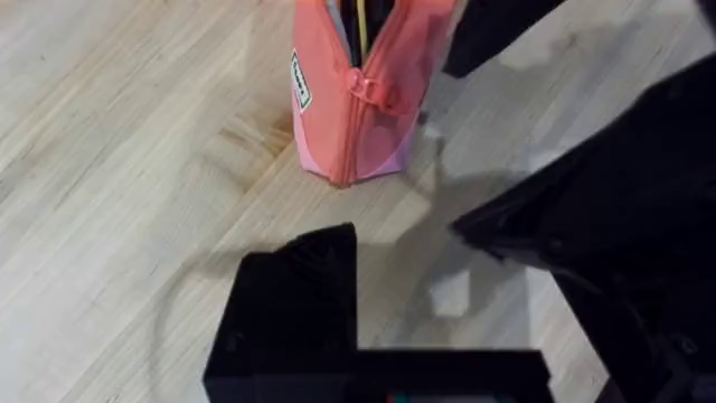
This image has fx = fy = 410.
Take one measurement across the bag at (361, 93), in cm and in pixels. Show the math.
Actual size ≈ 8.6 cm
Edges: (293, 93), (424, 93)
Size in the image = 424 - 293 = 131 px
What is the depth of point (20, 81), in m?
0.292
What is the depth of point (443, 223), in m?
0.302
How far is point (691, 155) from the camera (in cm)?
8.8
